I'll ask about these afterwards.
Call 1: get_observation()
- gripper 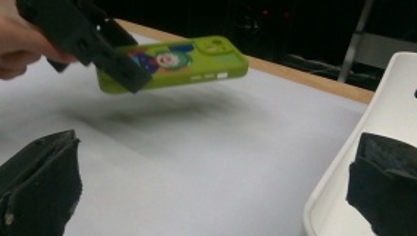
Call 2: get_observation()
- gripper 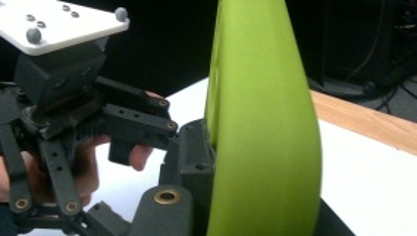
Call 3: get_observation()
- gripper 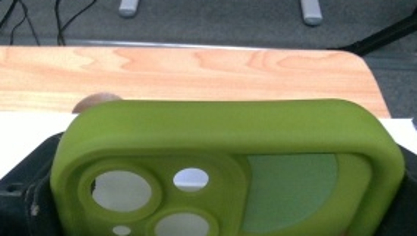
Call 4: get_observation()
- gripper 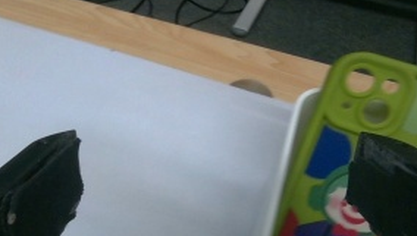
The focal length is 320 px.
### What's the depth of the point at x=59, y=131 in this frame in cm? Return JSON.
{"result_cm": 26.8}

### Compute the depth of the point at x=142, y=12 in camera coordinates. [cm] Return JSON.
{"result_cm": 153.7}

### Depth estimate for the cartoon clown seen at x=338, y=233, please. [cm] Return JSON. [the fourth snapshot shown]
{"result_cm": 18.0}

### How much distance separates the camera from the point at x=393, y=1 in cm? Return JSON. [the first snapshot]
{"result_cm": 164.2}

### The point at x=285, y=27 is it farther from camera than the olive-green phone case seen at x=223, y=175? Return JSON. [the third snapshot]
{"result": true}

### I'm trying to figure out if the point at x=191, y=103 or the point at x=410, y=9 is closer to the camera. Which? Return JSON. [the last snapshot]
{"result": "point at x=191, y=103"}

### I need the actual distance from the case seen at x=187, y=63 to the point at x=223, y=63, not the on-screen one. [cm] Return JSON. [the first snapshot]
{"result_cm": 3.8}

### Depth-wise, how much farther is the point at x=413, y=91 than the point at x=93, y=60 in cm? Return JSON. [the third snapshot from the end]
{"result_cm": 152.5}

